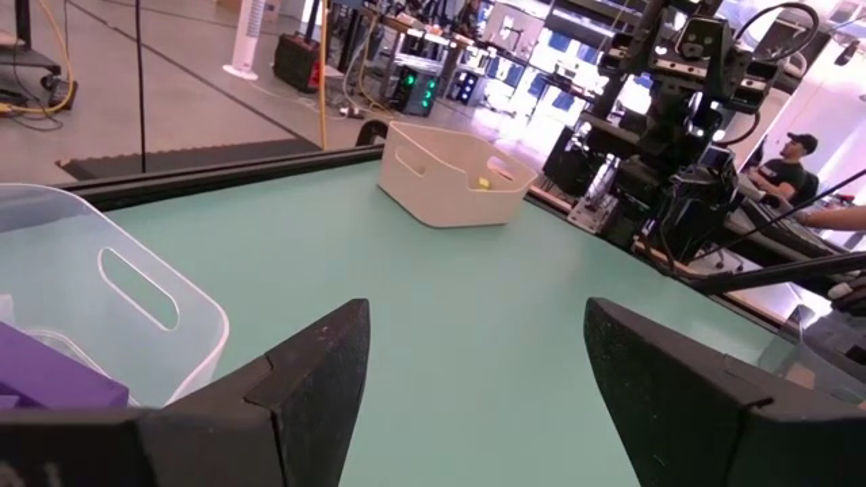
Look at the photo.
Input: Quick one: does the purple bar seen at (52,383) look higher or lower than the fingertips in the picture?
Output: Lower
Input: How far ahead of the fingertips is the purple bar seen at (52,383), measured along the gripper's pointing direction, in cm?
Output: 6.0 centimetres
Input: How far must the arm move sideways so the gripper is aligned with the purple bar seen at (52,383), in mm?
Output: Left by 178 millimetres
